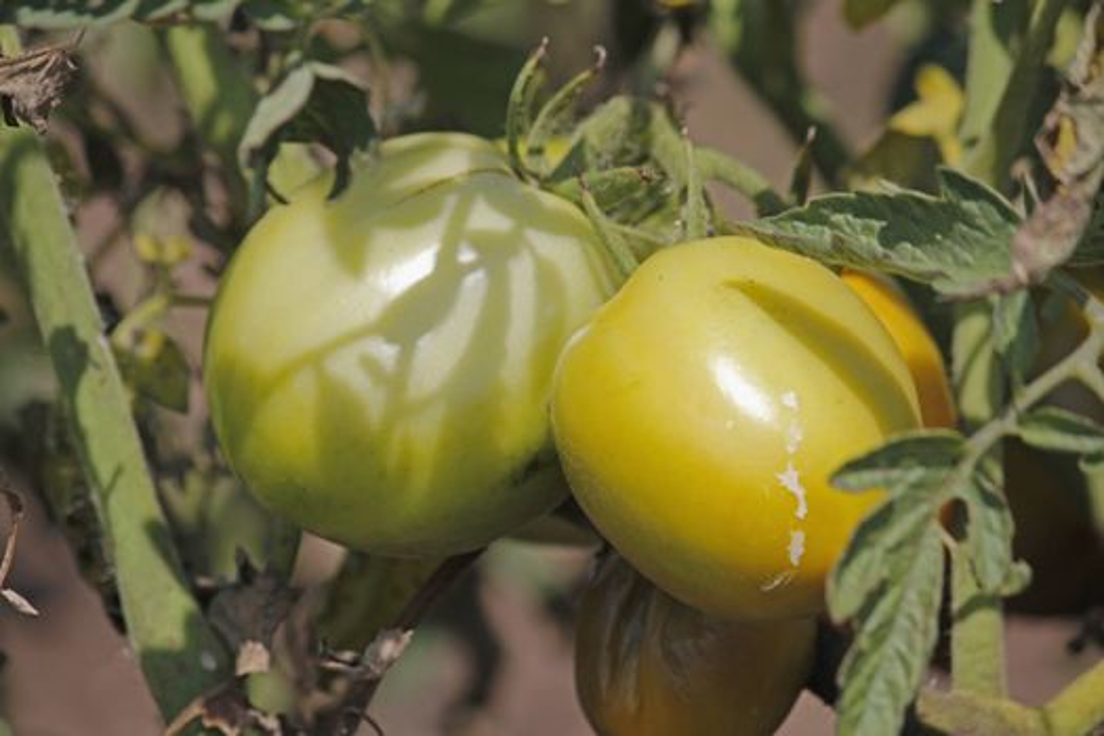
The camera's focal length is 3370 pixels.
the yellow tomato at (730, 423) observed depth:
21.3 inches
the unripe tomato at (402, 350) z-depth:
22.4 inches
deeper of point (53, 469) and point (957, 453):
Point (53, 469)
